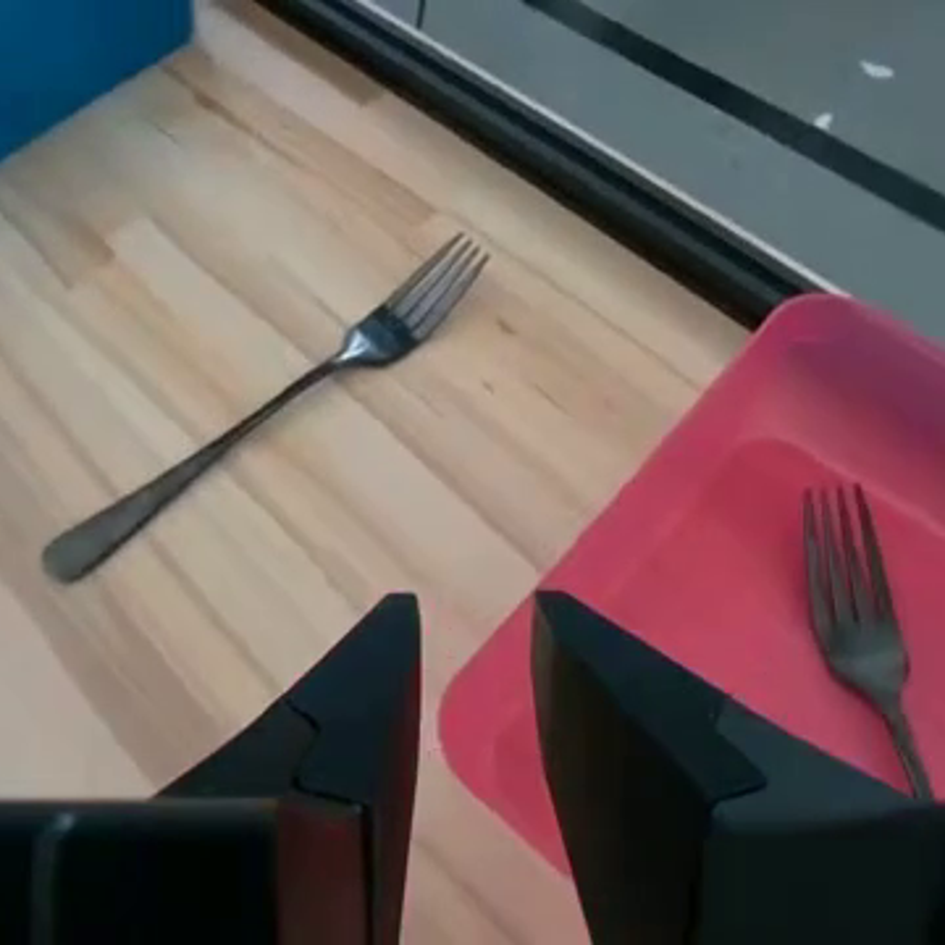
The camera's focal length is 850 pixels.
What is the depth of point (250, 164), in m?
0.41
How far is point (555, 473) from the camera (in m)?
0.31
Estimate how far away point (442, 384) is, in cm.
33.6
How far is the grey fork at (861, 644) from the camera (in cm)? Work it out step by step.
Actual span ≈ 2.6 cm
Edges: (819, 655), (901, 635)
Apparent span = √((901 - 819)² + (655 - 635)²) = 84 px
Distance from the camera = focal length × actual span / apparent span = 850 × 2.6 / 84 = 26.3 cm
